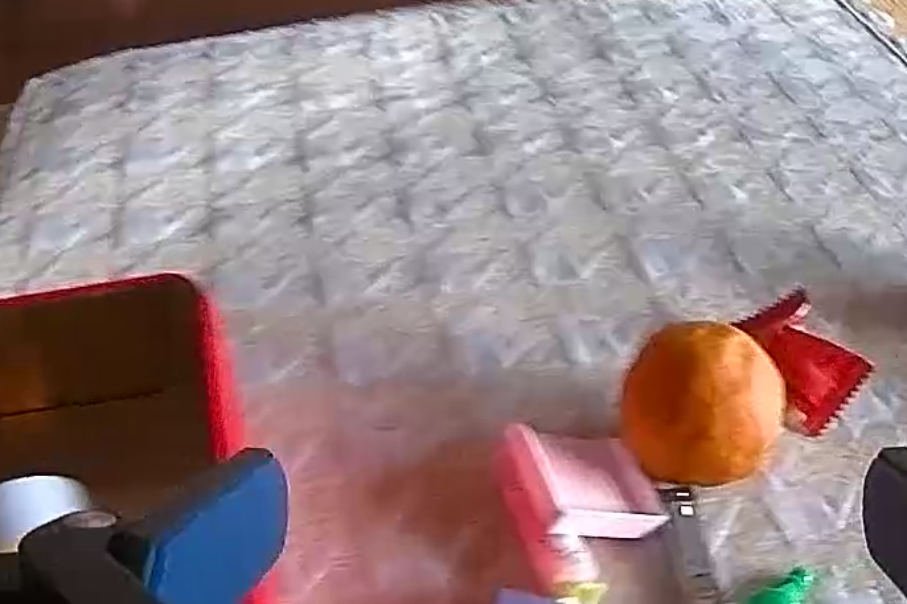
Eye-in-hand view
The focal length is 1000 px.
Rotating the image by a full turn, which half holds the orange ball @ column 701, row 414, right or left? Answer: right
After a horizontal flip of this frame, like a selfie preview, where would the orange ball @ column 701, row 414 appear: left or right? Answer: left
